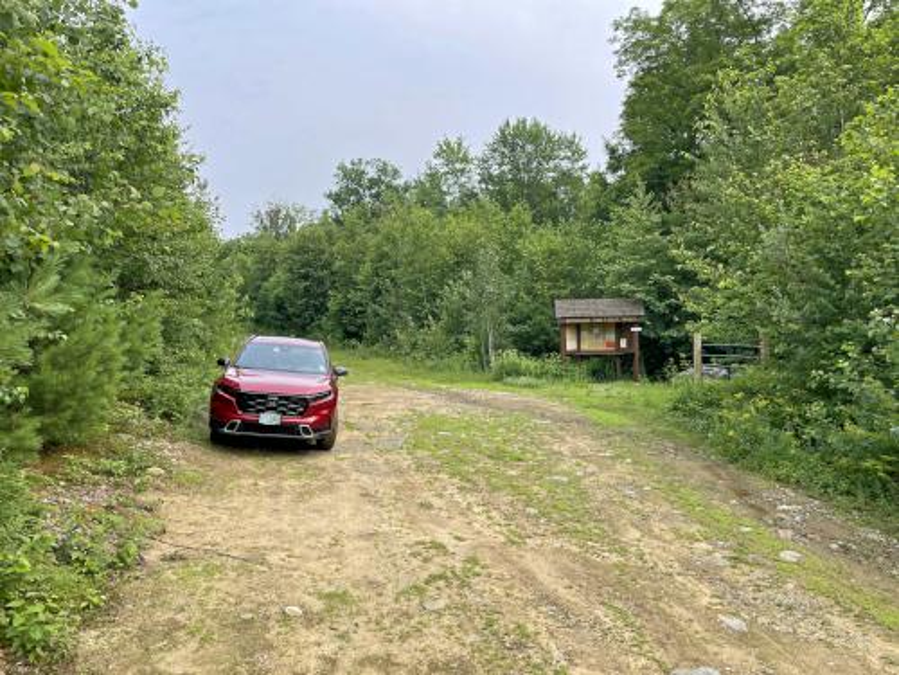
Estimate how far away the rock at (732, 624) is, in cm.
501.4
